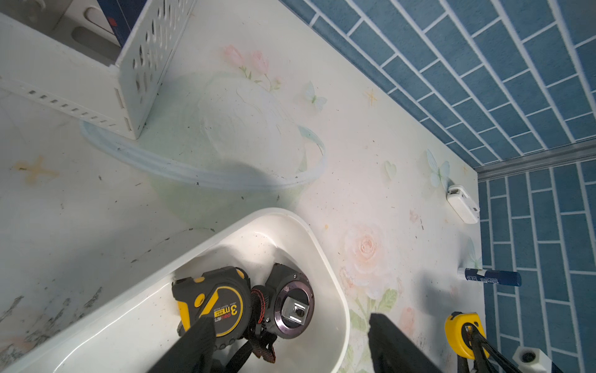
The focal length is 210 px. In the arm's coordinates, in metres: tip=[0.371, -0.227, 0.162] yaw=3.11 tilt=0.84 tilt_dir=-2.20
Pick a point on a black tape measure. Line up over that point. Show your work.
Black tape measure: at (214, 296)
Spot straight below the gripper: (224, 280)
Error right in the picture ≈ -0.008 m
Error up in the picture ≈ -0.011 m
Picture right, in the arm's axes = (cos(yaw), sin(yaw)) = (cos(3.11), sin(3.11)) = (-1.000, 0.032)
Picture up, in the arm's axes = (-sin(yaw), cos(yaw)) = (-0.032, -1.000)
Move = error right * picture right + error up * picture up = -0.008 * (-1.000, 0.032) + (-0.011) * (-0.032, -1.000) = (0.008, 0.011) m
Target = tip + move = (0.371, -0.227) + (0.008, 0.011) = (0.379, -0.216) m
Length of the move = sqrt(0.008^2 + 0.011^2) = 0.014 m
Lined up already (within 0.02 m)? 0.014 < 0.02, so yes
